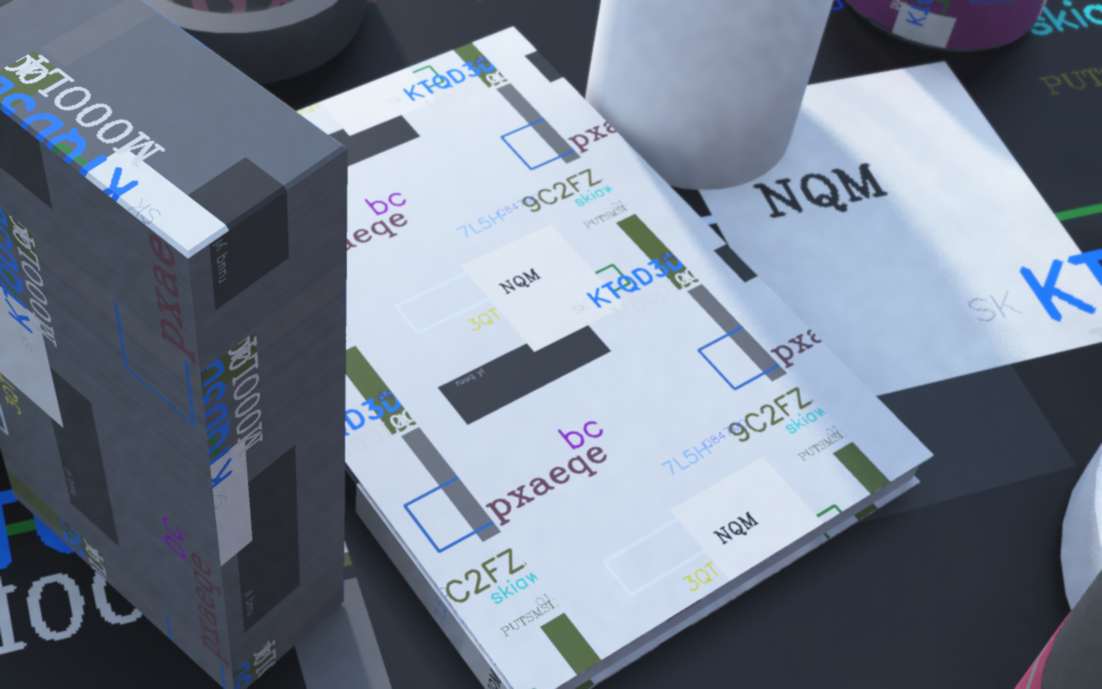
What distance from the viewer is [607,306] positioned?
49.6 cm

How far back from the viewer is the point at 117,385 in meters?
0.34

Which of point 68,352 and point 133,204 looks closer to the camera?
point 133,204

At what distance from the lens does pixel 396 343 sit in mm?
478

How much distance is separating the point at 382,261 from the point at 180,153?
0.20m

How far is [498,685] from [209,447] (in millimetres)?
125

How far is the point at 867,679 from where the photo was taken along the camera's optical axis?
17.39 inches

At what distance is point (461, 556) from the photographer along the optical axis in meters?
0.43

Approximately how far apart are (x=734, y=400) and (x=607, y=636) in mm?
90

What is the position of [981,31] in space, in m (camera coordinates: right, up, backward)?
(0.160, 0.117, -0.600)

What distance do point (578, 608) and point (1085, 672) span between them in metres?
0.19

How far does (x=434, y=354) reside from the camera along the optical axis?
0.48 m

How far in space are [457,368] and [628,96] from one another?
119 millimetres

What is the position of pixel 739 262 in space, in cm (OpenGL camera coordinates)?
(6.0, 2.6, -51.3)

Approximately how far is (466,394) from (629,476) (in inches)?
2.11

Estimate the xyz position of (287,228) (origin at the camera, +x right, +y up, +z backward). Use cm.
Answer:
(-5.0, 2.2, -30.4)

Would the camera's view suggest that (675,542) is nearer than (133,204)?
No

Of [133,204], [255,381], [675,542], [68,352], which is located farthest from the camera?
[675,542]

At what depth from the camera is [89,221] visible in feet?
1.00

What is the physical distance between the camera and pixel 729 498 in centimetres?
45.6

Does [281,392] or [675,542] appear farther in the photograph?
[675,542]

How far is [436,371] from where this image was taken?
473 mm

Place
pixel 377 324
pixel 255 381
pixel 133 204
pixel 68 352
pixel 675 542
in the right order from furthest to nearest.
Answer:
pixel 377 324
pixel 675 542
pixel 68 352
pixel 255 381
pixel 133 204
